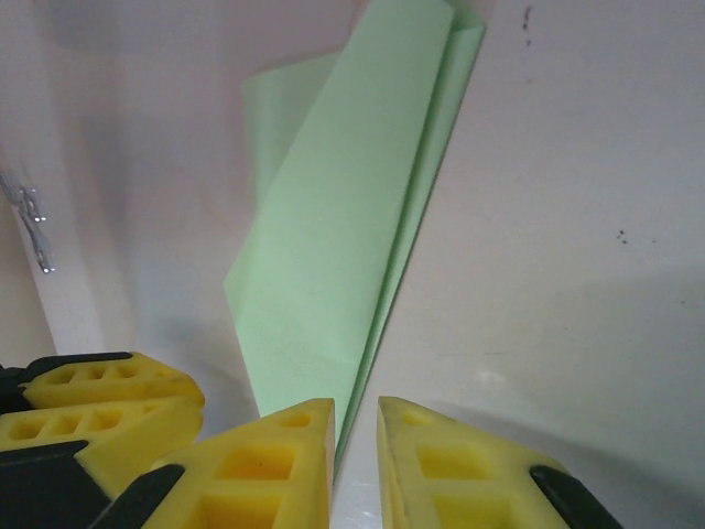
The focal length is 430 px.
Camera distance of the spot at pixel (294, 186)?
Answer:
About 13.4 cm from the camera.
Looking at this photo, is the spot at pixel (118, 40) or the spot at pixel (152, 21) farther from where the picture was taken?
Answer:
My answer is the spot at pixel (118, 40).
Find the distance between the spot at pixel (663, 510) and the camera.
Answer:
Somewhere near 7.8 cm.
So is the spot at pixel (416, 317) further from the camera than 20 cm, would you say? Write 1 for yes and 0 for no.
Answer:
0
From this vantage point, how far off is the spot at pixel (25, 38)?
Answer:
About 32.9 cm.
